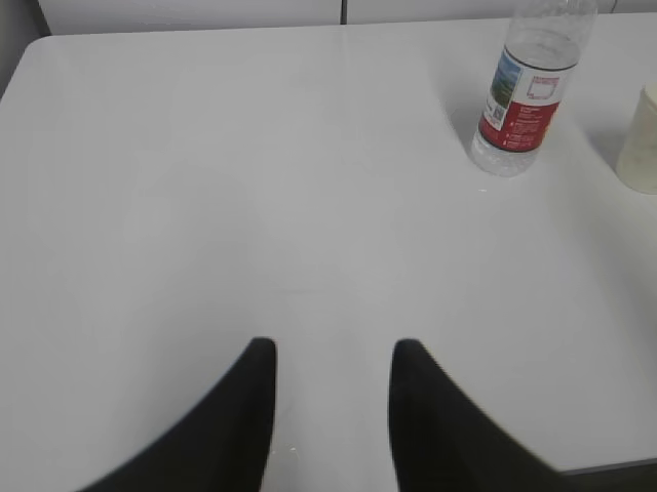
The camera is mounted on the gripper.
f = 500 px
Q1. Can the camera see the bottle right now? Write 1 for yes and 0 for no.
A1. 1

